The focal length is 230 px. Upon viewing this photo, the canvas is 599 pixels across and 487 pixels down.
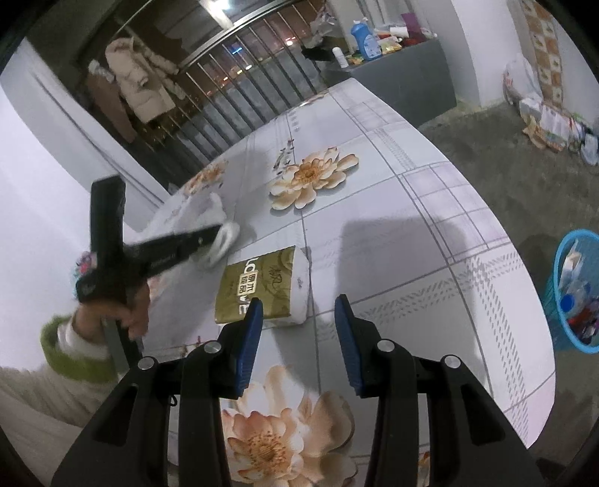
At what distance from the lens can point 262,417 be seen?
12.7cm

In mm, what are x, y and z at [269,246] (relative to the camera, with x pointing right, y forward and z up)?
(-27, 227, 2)

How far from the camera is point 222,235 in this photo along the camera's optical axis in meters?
0.250

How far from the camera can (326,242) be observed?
0.631 feet

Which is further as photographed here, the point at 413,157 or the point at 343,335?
the point at 413,157

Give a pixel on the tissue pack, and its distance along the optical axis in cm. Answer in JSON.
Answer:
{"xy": [257, 284], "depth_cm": 15.8}

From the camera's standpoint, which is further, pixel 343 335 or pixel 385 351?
pixel 343 335

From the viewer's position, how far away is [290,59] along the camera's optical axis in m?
1.705

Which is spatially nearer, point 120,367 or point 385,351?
point 385,351

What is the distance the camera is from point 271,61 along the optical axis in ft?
5.606

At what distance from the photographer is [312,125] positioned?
34.0 centimetres

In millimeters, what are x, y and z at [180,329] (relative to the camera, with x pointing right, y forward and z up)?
(-136, 233, -95)

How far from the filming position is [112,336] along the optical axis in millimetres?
174

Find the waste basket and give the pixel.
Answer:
(577, 296)

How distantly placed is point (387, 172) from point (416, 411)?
202 millimetres

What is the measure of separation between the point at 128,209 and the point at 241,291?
1.483 meters

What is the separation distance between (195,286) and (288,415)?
0.639ft

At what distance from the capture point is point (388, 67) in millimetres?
699

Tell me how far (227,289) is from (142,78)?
1.947 meters
